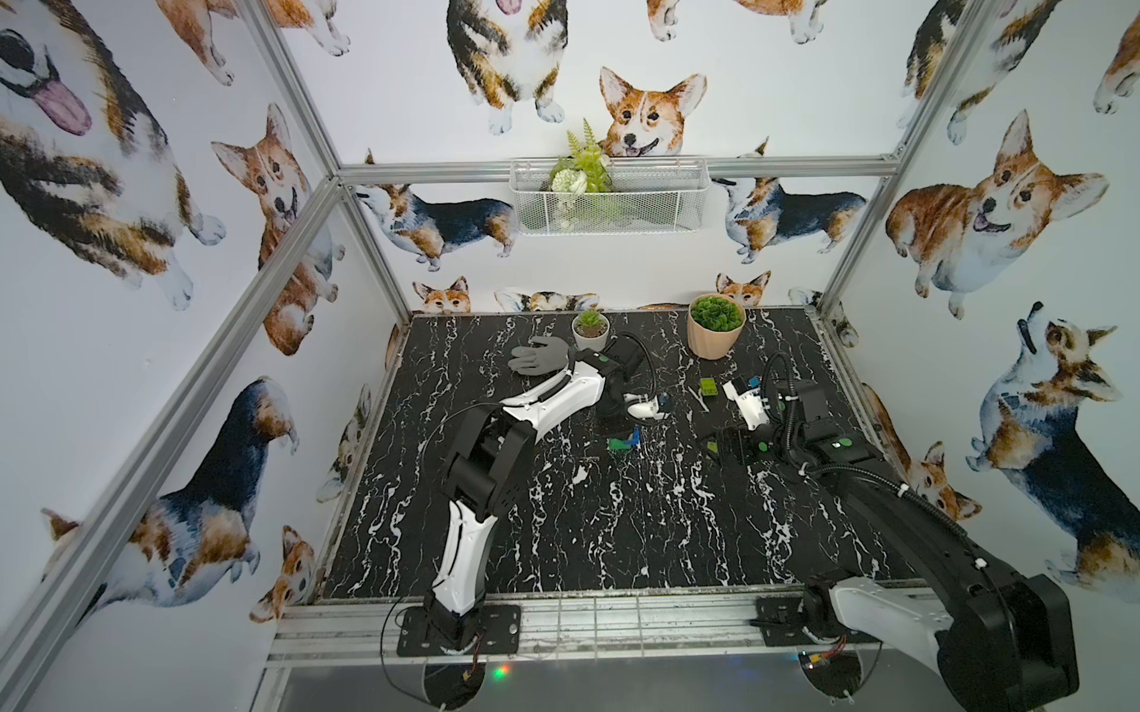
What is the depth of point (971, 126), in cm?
80.6
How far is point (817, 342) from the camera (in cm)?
118.0
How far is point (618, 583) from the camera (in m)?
0.804
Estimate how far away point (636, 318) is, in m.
1.242
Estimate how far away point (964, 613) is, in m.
0.415
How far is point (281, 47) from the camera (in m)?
0.761
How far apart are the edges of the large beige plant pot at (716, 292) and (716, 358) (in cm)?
16.4
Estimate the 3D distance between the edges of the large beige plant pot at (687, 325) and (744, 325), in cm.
13.6
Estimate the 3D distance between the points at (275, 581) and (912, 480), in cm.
125.2
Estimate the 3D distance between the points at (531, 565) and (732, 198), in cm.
89.8
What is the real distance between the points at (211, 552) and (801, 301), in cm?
137.9
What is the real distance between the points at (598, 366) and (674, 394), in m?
0.420
